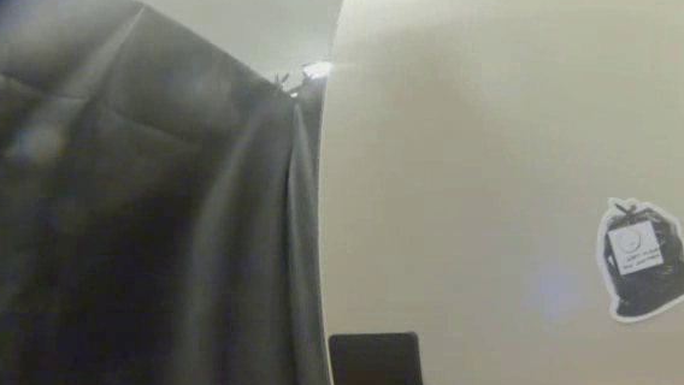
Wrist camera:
Q1. Tell me whether the point at [296, 102] is closer to the camera than the point at [245, 327]. Write 1 for yes and 0 for no.
A1. 0

Q2. The point at [307, 191]: more than 200 cm from the lens or not? Write 1 for yes and 0 for no.
A2. 0

Q3. Determine whether the point at [165, 212] is positioned at a distance of less than 100 cm from the camera. Write 1 for yes and 0 for no.
A3. 1

